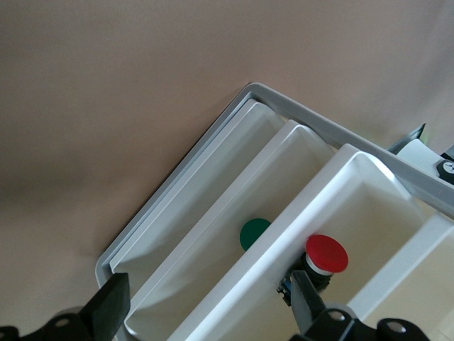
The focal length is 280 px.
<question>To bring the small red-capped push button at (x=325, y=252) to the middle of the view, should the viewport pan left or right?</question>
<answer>Right.</answer>
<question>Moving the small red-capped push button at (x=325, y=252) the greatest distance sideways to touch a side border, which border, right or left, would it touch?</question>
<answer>Left.</answer>
